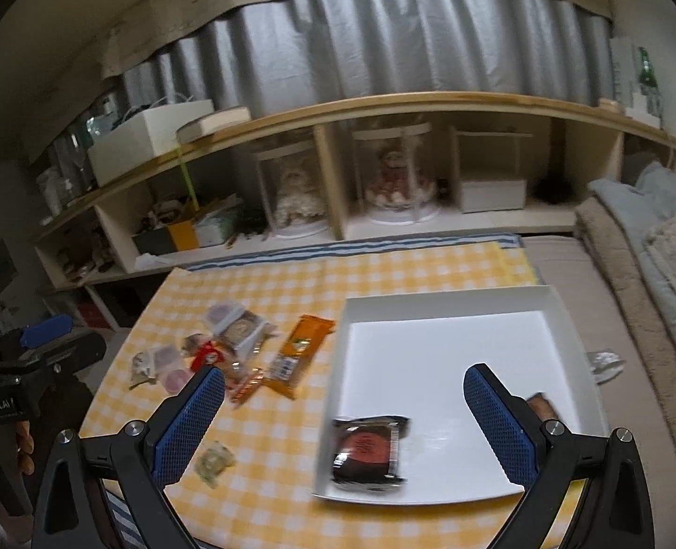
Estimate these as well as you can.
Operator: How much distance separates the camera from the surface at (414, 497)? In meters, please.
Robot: 0.219 meters
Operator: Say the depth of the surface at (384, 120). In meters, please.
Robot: 0.509 meters
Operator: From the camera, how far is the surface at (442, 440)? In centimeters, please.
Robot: 26.2 centimeters
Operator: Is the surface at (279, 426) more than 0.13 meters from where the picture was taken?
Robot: yes
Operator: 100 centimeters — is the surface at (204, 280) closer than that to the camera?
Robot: yes
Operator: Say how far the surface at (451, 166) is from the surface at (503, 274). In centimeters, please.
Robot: 30.9 centimeters
